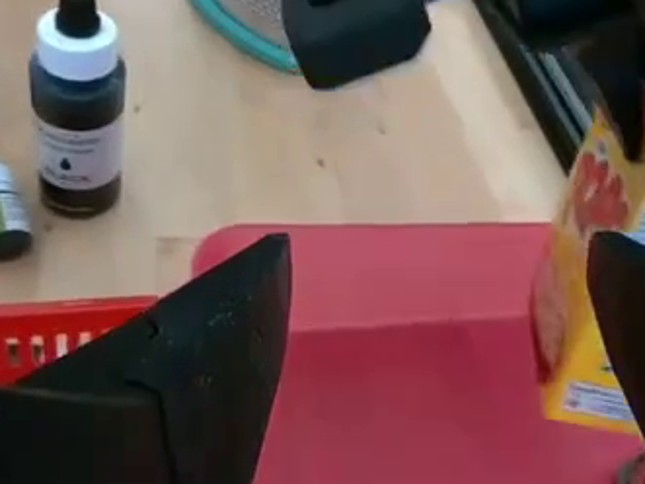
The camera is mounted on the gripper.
**To get farther from the dark dropper bottle at pixel (x=76, y=106), which way should the gripper slide sideways in the camera's view, right or left?
[A] left
[B] right**
[B]

**Pushing the dark dropper bottle at pixel (x=76, y=106) rightward: does that bring it nearer the image centre?
[A] no
[B] yes**
[B]

